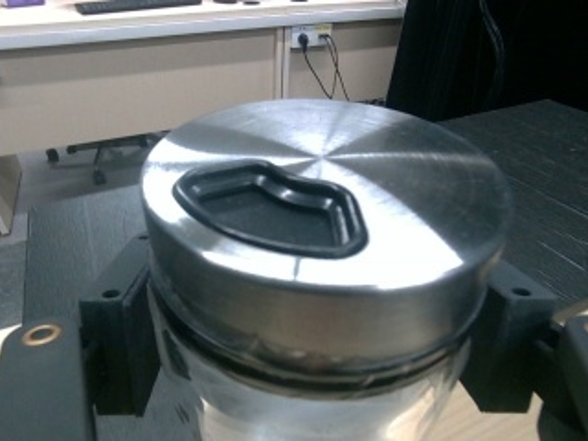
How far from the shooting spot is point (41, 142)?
1.209m

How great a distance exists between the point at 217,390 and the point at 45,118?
4.511 feet

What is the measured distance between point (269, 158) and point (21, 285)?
1.445 meters

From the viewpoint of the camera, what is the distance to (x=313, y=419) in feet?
0.215

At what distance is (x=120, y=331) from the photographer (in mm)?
69

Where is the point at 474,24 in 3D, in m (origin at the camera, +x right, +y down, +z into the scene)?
(0.593, -0.646, 1.354)

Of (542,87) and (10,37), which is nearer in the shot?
(10,37)

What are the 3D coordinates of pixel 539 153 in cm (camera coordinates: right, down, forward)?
(19.9, -5.5, 33.9)

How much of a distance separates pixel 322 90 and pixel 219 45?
46.1cm

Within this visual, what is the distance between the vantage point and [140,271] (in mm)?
79

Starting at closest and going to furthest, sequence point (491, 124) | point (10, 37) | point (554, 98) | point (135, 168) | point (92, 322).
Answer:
1. point (92, 322)
2. point (491, 124)
3. point (10, 37)
4. point (554, 98)
5. point (135, 168)

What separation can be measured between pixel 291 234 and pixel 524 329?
0.048 m

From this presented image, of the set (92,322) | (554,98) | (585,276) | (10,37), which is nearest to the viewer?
(92,322)

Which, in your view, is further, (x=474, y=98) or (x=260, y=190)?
(x=474, y=98)

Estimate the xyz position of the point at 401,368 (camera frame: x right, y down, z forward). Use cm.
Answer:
(1.6, 2.3, 6.3)

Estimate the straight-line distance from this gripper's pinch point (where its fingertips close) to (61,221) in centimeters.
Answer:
19.4

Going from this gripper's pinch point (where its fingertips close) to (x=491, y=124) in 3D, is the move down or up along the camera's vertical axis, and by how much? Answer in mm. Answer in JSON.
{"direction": "up", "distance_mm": 98}

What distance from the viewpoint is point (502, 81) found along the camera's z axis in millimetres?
1440

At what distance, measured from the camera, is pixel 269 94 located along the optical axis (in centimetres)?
146.6

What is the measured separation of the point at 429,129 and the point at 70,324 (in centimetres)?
8.1

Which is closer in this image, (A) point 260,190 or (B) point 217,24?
(A) point 260,190

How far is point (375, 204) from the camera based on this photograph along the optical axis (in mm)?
68

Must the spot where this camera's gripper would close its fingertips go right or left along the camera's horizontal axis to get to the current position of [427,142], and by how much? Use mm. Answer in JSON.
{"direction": "right", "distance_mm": 26}

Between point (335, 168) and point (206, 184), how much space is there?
0.079 feet

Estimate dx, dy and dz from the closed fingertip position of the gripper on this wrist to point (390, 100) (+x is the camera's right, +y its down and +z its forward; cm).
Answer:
(40.5, -52.0, 161.6)

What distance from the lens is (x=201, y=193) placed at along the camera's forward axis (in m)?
0.067

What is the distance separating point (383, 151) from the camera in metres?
0.081
